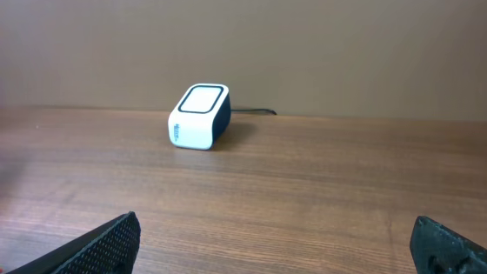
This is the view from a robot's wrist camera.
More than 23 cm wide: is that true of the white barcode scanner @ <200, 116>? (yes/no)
no
